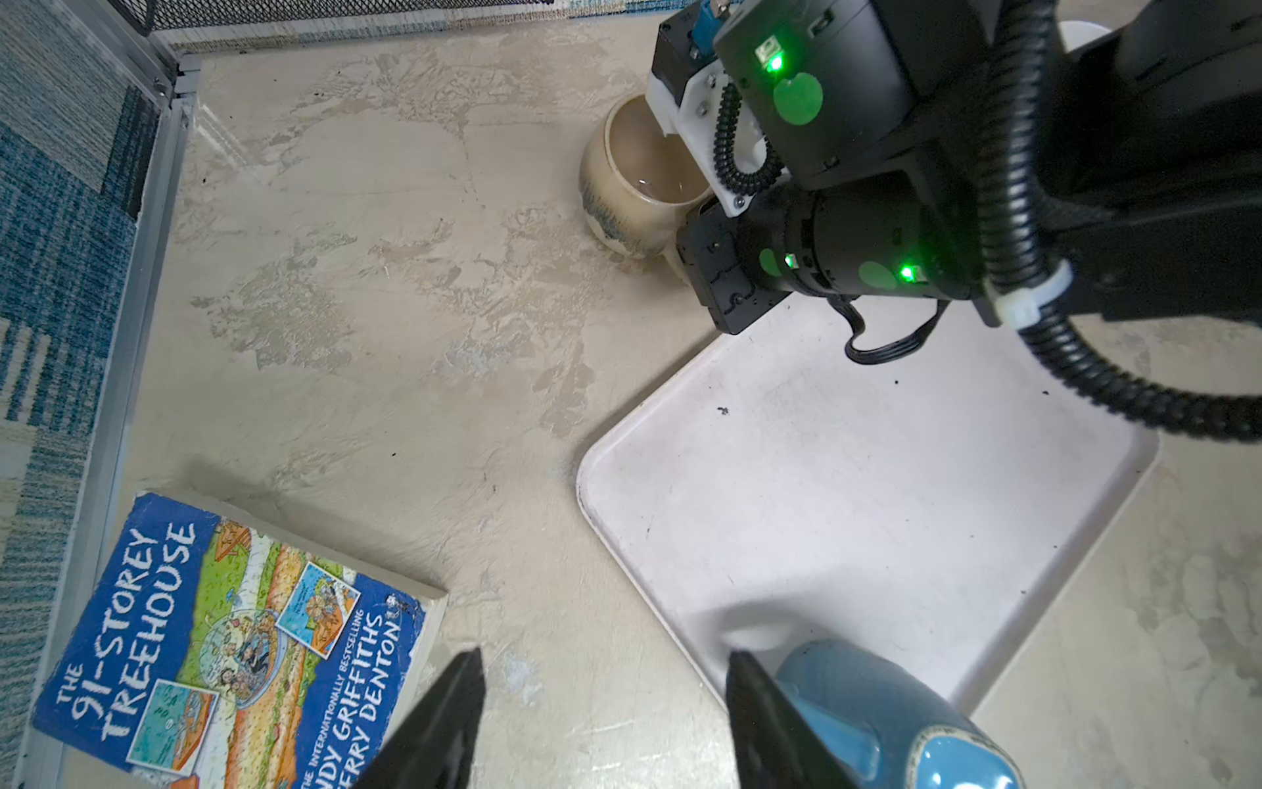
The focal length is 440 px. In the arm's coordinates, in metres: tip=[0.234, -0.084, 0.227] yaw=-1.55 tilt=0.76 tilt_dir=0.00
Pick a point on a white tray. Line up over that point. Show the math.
White tray: at (808, 497)
Going straight down, the gripper lands at: (597, 560)
Error right in the picture ≈ 0.153 m
Error up in the picture ≈ 0.038 m
Picture right, in the arm's axes = (cos(yaw), sin(yaw)) = (cos(-1.55), sin(-1.55)) = (0.021, -1.000)
Picture up, in the arm's axes = (-sin(yaw), cos(yaw)) = (1.000, 0.021)
Move = error right × picture right + error up × picture up = 0.153 × (0.021, -1.000) + 0.038 × (1.000, 0.021) = (0.041, -0.152) m
Target = tip + move = (0.234, -0.084) + (0.041, -0.152) = (0.275, -0.236) m
Distance to move = √(0.041² + (-0.152)²) = 0.157 m
Lined up already (within 0.02 m)? 0.157 ≥ 0.02, so no
